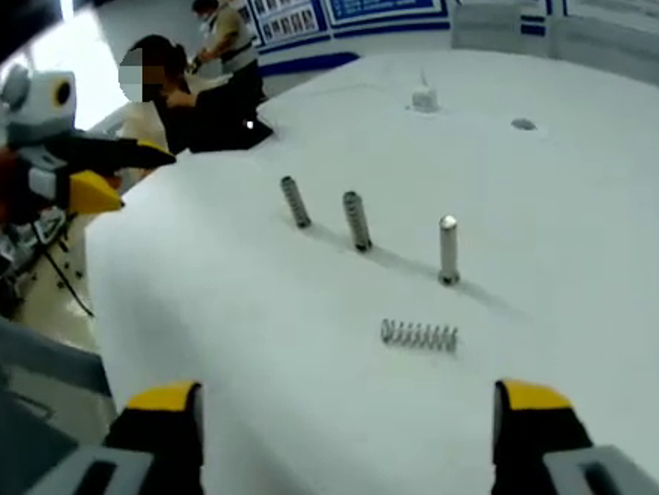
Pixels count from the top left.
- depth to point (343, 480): 6 inches
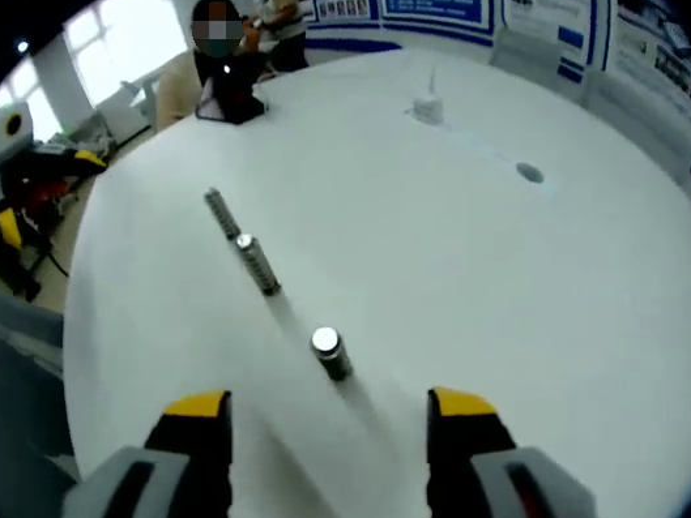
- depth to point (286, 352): 7 inches
